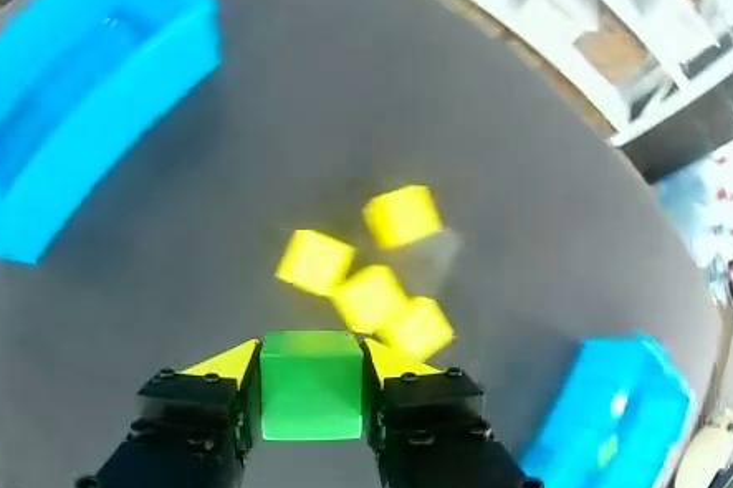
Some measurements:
Q: hey which is further back, the yellow cube at pixel <315, 263> or the blue bin at pixel <101, 55>
A: blue bin
Q: Let's figure out how wide the yellow cube at pixel <315, 263> is. Give it in centimeters.
A: 3.5
Q: Say how far the yellow cube at pixel <315, 263> is from the green cube at pixel <310, 369>. Give it in centimeters.
A: 9.8
